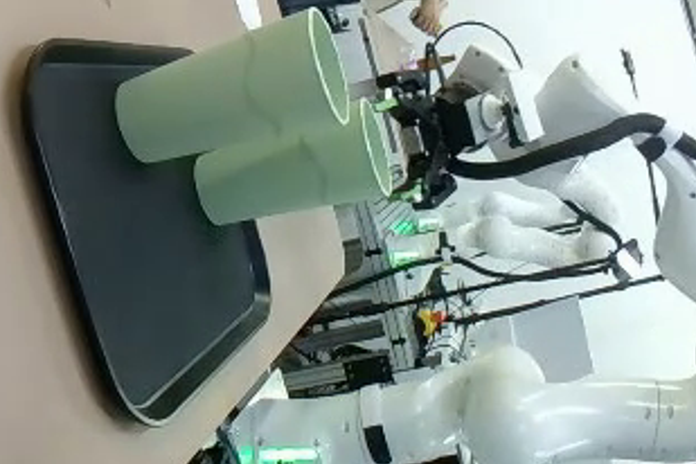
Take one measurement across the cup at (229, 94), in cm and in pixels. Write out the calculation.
True size ≈ 7.0 cm
Endpoints: (219, 45), (240, 142)
Apparent size = √((240 - 219)² + (142 - 45)²) = 99 px
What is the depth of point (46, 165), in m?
0.459
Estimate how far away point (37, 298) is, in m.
0.445
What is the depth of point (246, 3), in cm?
100.5
